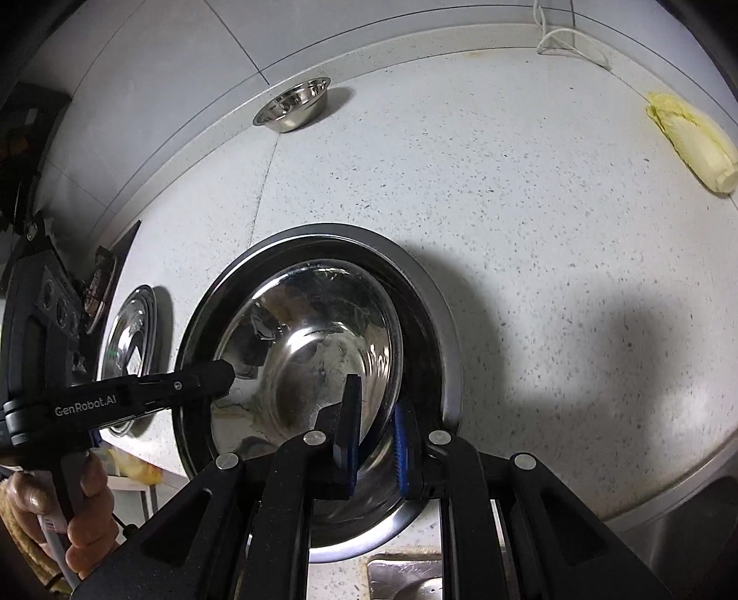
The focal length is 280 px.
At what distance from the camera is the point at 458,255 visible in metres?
0.184

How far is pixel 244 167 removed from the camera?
34.8 centimetres

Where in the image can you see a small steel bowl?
(292, 104)

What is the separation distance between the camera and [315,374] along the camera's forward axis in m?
0.159

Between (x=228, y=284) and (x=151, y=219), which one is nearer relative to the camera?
(x=228, y=284)

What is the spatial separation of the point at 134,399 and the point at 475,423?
0.199m

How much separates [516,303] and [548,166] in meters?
0.135

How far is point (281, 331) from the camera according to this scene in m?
0.170

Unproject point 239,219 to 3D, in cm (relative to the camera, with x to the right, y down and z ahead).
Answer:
(-15.1, -10.6, 29.6)

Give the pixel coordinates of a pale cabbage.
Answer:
[692,138]

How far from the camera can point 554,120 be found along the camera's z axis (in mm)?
199

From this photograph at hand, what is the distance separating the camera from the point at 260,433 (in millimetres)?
152

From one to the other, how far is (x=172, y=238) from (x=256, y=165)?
18.2 cm

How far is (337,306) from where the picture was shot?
0.155 meters

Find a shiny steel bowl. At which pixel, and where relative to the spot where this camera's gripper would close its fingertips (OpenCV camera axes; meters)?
(313, 350), offset (-0.034, -0.013, 0.036)

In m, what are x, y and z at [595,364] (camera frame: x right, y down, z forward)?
(0.133, 0.032, 0.126)

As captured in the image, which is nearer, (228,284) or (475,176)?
(228,284)

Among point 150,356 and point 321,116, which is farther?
point 321,116

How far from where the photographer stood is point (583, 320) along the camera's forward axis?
0.138 m

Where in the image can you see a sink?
[406, 576]

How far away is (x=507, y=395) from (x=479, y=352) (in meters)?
0.031
